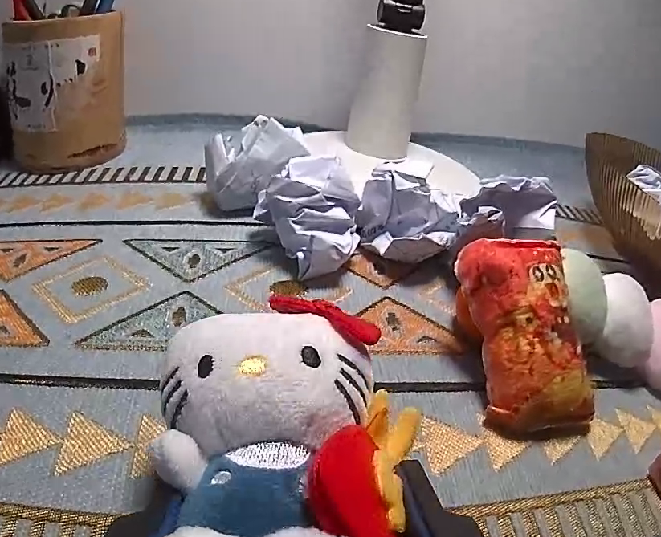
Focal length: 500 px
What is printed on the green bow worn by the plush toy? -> The bow on the plush toy is red rather than green, and no print is visible on it.
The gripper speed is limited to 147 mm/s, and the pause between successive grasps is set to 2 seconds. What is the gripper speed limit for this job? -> The gripper speed limit is 147 mm/s.
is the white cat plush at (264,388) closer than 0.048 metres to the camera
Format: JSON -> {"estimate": false}
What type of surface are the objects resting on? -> A patterned, cloth-covered tabletop.
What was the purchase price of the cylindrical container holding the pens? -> The photo cannot show its price.
